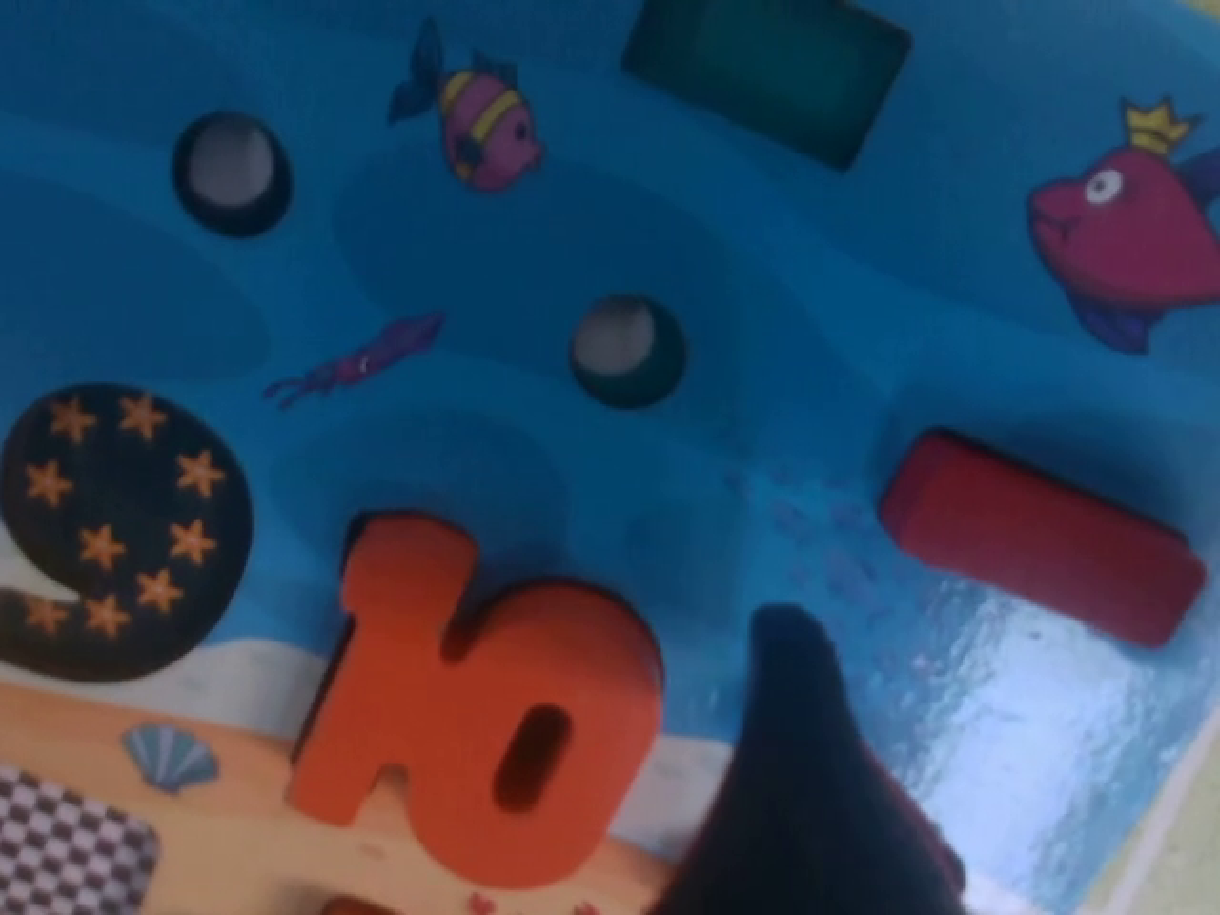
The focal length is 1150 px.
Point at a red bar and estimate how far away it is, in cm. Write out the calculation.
Pixel: (1039, 534)
Edges: (893, 479), (1191, 606)
Span in pixels = √((1191 − 893)² + (606 − 479)²) = 324 px
Physical span ≈ 3.5 cm
Distance = focal length × physical span ÷ span in pixels = 1150 × 3.5 ÷ 324 = 12.4 cm
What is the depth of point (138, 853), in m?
0.158
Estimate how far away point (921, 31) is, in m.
0.121
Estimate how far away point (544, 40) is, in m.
0.123
